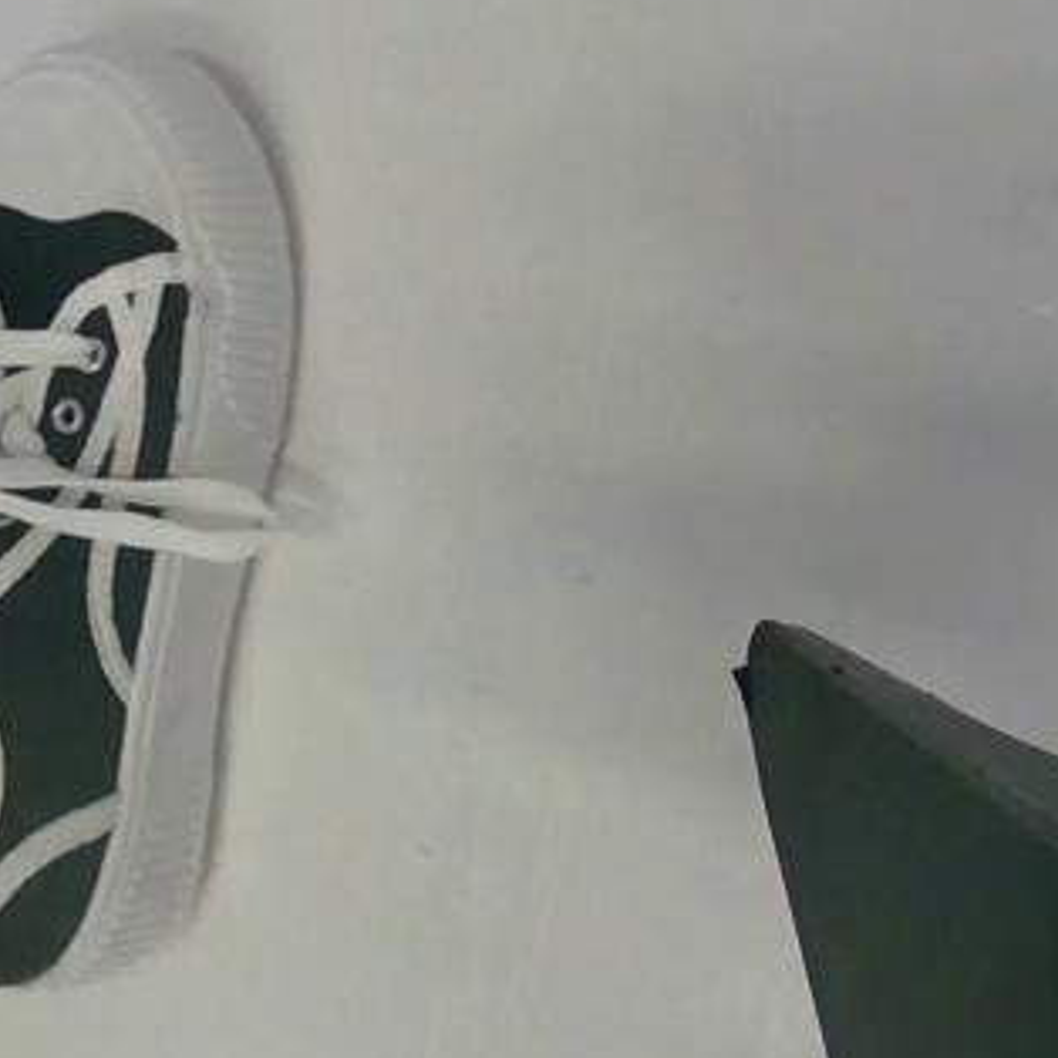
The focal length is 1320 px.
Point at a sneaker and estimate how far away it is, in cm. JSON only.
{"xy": [75, 352], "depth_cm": 31.5}
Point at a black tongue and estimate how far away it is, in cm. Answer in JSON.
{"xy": [28, 257], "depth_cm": 33.1}
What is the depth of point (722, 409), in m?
0.281
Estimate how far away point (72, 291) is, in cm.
32.4
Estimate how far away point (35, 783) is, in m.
0.304
